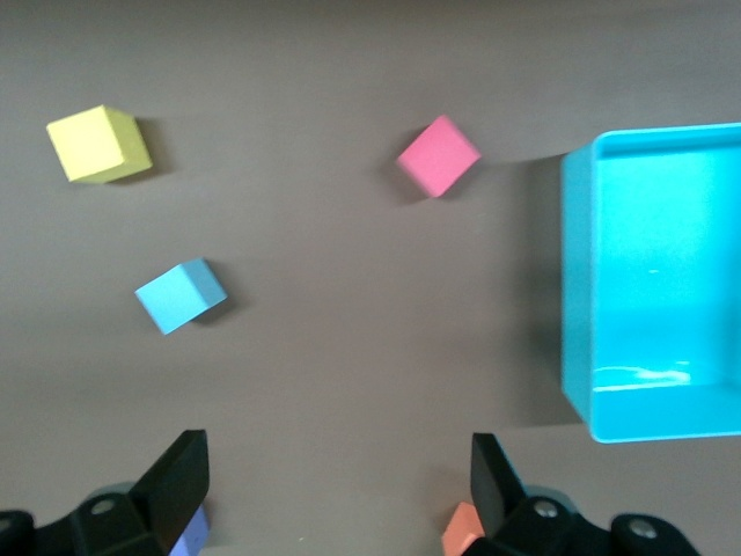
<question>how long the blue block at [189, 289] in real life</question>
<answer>0.081 metres.</answer>
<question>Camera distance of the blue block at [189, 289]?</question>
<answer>0.483 metres.</answer>
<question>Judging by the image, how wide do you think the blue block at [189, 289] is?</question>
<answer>0.056 metres.</answer>
